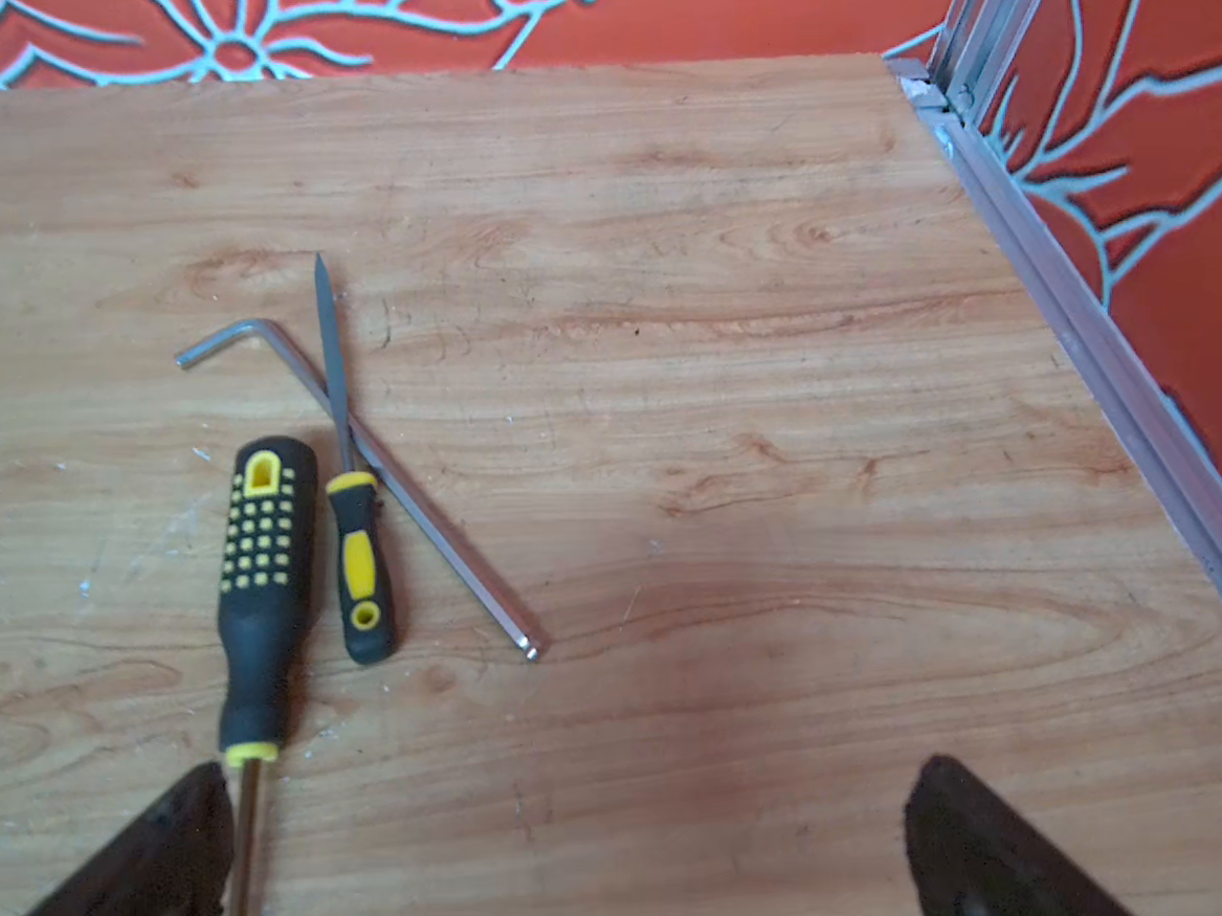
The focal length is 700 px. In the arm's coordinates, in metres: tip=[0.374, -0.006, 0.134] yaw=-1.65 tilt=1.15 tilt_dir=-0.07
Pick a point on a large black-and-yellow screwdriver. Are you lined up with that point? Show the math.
Large black-and-yellow screwdriver: pixel (261, 590)
Spot straight below the gripper: (577, 902)
Offset right in the picture: about -0.093 m
Offset up in the picture: about 0.072 m
Picture right, in the arm's axes = (cos(yaw), sin(yaw)) = (cos(-1.65), sin(-1.65)) = (-0.079, -0.997)
Picture up, in the arm's axes = (-sin(yaw), cos(yaw)) = (0.997, -0.079)
Move = offset right * picture right + offset up * picture up = -0.093 * (-0.079, -0.997) + 0.072 * (0.997, -0.079) = (0.079, 0.087) m
Goal = tip + move = (0.374, -0.006) + (0.079, 0.087) = (0.453, 0.081) m
Distance to move = sqrt(0.079^2 + 0.087^2) = 0.118 m
Lined up (within 0.02 m)? 0.118 >= 0.02, so no
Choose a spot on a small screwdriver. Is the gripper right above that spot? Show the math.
Small screwdriver: pixel (360, 570)
Spot straight below the gripper: (577, 902)
Offset right in the picture: about -0.068 m
Offset up in the picture: about 0.082 m
Picture right, in the arm's axes = (cos(yaw), sin(yaw)) = (cos(-1.65), sin(-1.65)) = (-0.079, -0.997)
Picture up, in the arm's axes = (-sin(yaw), cos(yaw)) = (0.997, -0.079)
Move = offset right * picture right + offset up * picture up = -0.068 * (-0.079, -0.997) + 0.082 * (0.997, -0.079) = (0.087, 0.061) m
Goal = tip + move = (0.374, -0.006) + (0.087, 0.061) = (0.461, 0.055) m
Distance to move = sqrt(0.087^2 + 0.061^2) = 0.106 m
Lined up (within 0.02 m)? 0.106 >= 0.02, so no
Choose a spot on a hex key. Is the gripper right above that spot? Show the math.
Hex key: pixel (427, 520)
Spot straight below the gripper: (577, 902)
Offset right in the picture: about -0.050 m
Offset up in the picture: about 0.103 m
Picture right, in the arm's axes = (cos(yaw), sin(yaw)) = (cos(-1.65), sin(-1.65)) = (-0.079, -0.997)
Picture up, in the arm's axes = (-sin(yaw), cos(yaw)) = (0.997, -0.079)
Move = offset right * picture right + offset up * picture up = -0.050 * (-0.079, -0.997) + 0.103 * (0.997, -0.079) = (0.107, 0.042) m
Goal = tip + move = (0.374, -0.006) + (0.107, 0.042) = (0.481, 0.036) m
Distance to move = sqrt(0.107^2 + 0.042^2) = 0.115 m
Lined up (within 0.02 m)? 0.115 >= 0.02, so no
